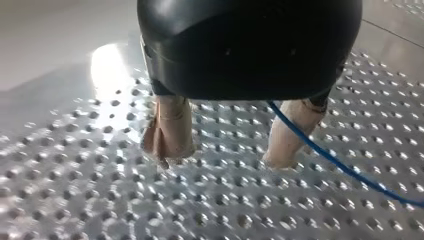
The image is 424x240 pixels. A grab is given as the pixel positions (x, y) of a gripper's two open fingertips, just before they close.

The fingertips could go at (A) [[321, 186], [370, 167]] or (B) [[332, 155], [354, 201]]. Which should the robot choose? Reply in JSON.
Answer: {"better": "B", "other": "finger_hits_object"}

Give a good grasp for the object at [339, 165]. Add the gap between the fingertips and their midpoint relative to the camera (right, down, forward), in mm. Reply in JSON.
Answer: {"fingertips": [[337, 146], [357, 213]], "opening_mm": 53, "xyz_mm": [90, 33, 210]}

